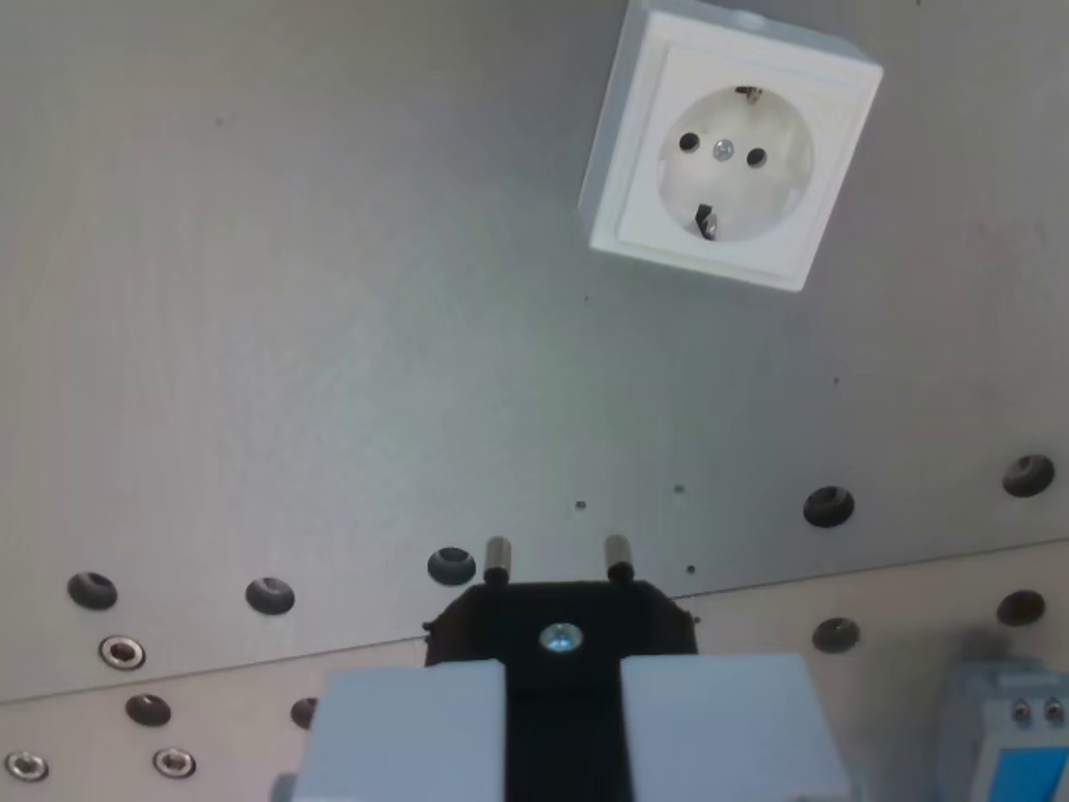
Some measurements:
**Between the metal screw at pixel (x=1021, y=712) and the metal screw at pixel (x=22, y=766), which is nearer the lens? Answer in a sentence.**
In this photo, of the metal screw at pixel (x=22, y=766) and the metal screw at pixel (x=1021, y=712), the one closer to the camera is the metal screw at pixel (x=1021, y=712).

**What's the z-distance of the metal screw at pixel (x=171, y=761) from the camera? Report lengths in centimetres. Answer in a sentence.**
Seen from the camera, the metal screw at pixel (x=171, y=761) lies at a depth of 43.1 cm.

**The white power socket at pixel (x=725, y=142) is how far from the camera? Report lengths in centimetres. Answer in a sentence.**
The distance between the lens and the white power socket at pixel (x=725, y=142) is 27.4 cm.

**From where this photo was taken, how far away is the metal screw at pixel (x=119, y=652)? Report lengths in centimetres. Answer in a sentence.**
The camera is separated from the metal screw at pixel (x=119, y=652) by 40.3 cm.

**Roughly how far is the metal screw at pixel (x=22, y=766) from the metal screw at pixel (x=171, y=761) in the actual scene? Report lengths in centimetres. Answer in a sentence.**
The estimated distance from the metal screw at pixel (x=171, y=761) to the metal screw at pixel (x=22, y=766) is 6.4 cm.

